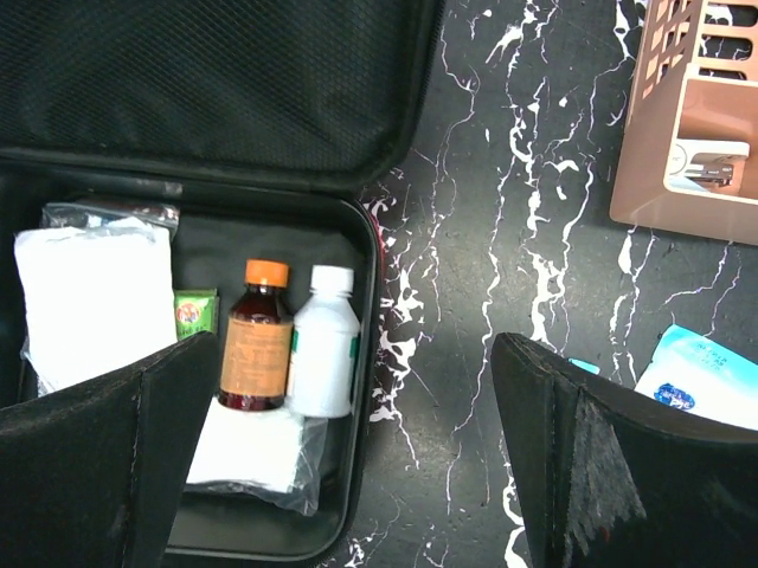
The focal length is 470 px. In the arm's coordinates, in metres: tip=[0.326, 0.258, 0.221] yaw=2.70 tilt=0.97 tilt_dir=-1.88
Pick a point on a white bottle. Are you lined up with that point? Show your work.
White bottle: at (327, 326)
Going straight down, the gripper lands at: (416, 331)
Error right in the picture ≈ -0.055 m
Error up in the picture ≈ 0.005 m
Picture right, in the arm's axes = (cos(yaw), sin(yaw)) = (cos(2.70), sin(2.70)) = (-0.904, 0.427)
Picture up, in the arm's axes = (-sin(yaw), cos(yaw)) = (-0.427, -0.904)
Move = error right × picture right + error up × picture up = -0.055 × (-0.904, 0.427) + 0.005 × (-0.427, -0.904) = (0.048, -0.028) m
Goal = tip + move = (0.326, 0.258) + (0.048, -0.028) = (0.374, 0.230) m
Length of the move = √(0.048² + (-0.028)²) = 0.056 m
Lined up (within 0.02 m)? 0.056 ≥ 0.02, so no
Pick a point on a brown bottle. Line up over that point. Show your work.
Brown bottle: at (258, 334)
Going straight down, the gripper lands at: (416, 331)
Error right in the picture ≈ -0.096 m
Error up in the picture ≈ 0.000 m
Picture right, in the arm's axes = (cos(yaw), sin(yaw)) = (cos(2.70), sin(2.70)) = (-0.904, 0.427)
Picture up, in the arm's axes = (-sin(yaw), cos(yaw)) = (-0.427, -0.904)
Move = error right × picture right + error up × picture up = -0.096 × (-0.904, 0.427) + 0.000 × (-0.427, -0.904) = (0.087, -0.041) m
Goal = tip + move = (0.326, 0.258) + (0.087, -0.041) = (0.413, 0.217) m
Length of the move = √(0.087² + (-0.041)²) = 0.096 m
Lined up before moving (within 0.02 m)? 0.096 ≥ 0.02, so no
